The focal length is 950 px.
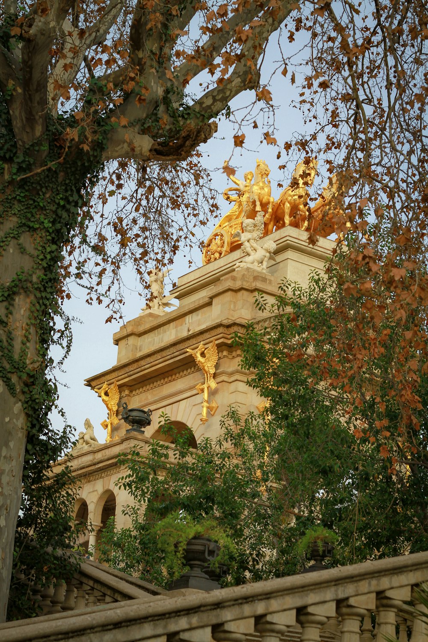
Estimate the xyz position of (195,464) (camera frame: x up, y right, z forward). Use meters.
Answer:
(-2.79, -0.36, 18.48)

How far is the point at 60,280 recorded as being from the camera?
14.2 metres

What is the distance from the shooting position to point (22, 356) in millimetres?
10016

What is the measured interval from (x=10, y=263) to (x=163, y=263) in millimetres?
5524

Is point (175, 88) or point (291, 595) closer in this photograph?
point (291, 595)

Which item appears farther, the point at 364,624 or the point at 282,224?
the point at 282,224

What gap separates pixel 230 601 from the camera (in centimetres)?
689

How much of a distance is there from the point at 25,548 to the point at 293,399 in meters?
7.82

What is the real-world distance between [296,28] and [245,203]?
2713 centimetres

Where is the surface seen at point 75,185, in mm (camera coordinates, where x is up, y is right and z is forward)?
(1555, -1599, 10945)

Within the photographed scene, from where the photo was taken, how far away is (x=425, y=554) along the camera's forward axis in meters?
8.04

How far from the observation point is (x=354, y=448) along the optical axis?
17.1m

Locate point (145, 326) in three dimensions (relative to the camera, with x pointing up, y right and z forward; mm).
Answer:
(-233, -2758, 38406)

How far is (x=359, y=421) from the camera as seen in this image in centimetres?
1930

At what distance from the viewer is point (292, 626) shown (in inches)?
294

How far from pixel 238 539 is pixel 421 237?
7835 mm

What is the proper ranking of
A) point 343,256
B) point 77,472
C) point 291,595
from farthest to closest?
point 77,472, point 343,256, point 291,595

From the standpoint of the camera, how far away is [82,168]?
35.8 feet

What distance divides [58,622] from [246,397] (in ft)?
87.6

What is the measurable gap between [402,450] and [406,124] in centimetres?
490

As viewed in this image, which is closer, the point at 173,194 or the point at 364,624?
the point at 364,624

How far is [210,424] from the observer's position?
3303 centimetres

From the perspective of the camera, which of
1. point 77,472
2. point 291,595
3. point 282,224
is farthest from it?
point 282,224
